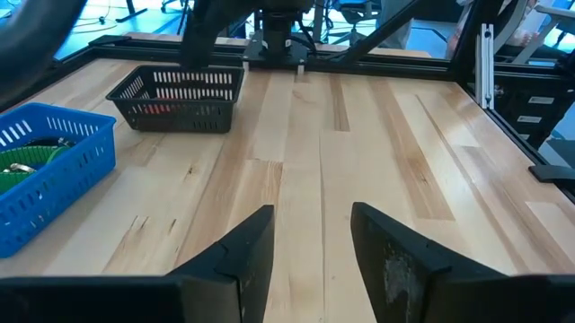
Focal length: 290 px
Should the operator aim the camera further left or right to push the blue basket seen at (x=39, y=198) out of the frame sooner? Return JSON. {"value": "right"}
Pulling the blue basket seen at (x=39, y=198) toward the side edge of the photo it's closest to: right or left? Return JSON. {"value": "left"}
